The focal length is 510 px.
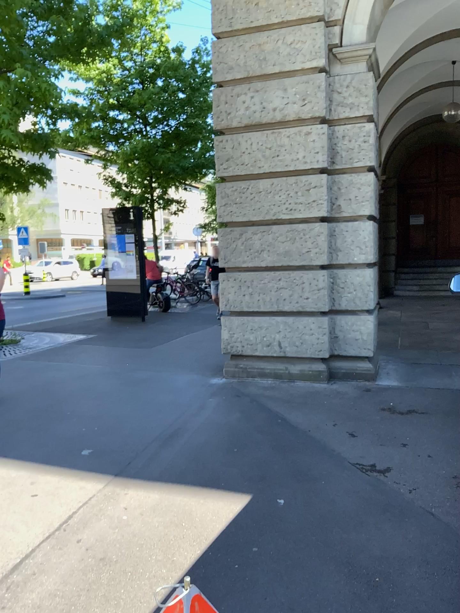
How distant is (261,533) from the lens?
265cm

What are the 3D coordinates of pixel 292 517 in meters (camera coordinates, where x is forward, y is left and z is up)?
(2.82, -0.34, -1.17)

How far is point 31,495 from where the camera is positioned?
309cm

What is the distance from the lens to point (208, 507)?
9.58 ft

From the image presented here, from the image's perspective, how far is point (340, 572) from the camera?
2330mm

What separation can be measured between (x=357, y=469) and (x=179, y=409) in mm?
1880

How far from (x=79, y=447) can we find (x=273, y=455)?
146cm

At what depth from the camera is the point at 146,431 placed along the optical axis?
13.8 feet

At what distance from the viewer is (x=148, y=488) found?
3.18m

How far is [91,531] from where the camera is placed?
2666 mm

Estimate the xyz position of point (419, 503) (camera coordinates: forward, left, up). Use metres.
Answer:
(2.97, -1.09, -1.15)

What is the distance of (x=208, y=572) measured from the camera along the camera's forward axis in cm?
233

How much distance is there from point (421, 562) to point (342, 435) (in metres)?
1.66

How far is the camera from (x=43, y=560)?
2398 mm

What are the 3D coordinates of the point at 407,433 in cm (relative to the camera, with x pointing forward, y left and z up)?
(406, -139, -102)
